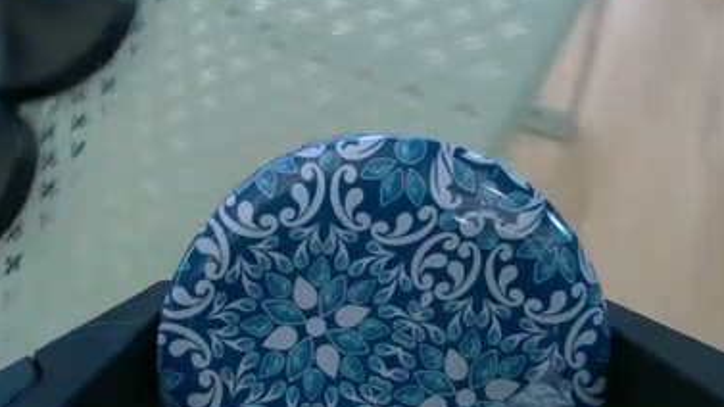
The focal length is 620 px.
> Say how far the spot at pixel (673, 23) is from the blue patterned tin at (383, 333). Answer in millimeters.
About 317 millimeters, straight-line.
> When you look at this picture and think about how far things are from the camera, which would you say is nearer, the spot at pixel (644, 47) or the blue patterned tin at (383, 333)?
The blue patterned tin at (383, 333) is closer.
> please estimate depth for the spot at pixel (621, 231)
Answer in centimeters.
That's 28.9 centimeters.
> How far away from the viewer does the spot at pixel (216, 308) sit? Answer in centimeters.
Maybe 8.2 centimeters.
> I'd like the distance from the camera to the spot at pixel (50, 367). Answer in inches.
Its depth is about 2.7 inches.
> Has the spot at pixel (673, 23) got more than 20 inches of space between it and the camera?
Nope
